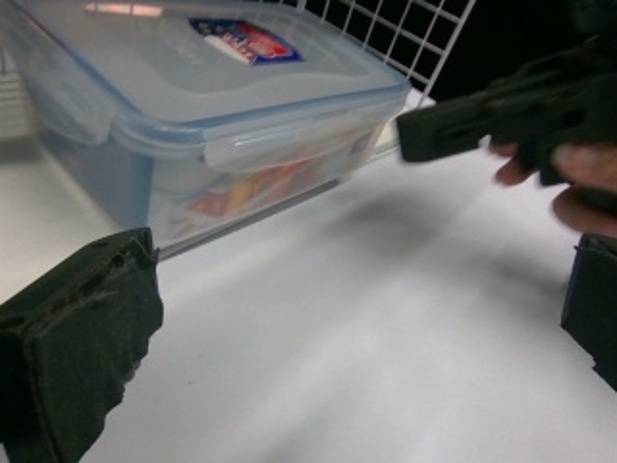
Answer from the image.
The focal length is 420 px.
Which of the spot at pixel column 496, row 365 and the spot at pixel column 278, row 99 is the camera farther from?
The spot at pixel column 496, row 365.
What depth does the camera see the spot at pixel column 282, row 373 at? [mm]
183 mm.
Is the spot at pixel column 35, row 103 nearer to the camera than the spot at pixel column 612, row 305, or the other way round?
The spot at pixel column 612, row 305.
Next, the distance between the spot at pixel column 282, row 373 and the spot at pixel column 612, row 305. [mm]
136 mm.
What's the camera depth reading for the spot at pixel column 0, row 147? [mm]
209 mm.
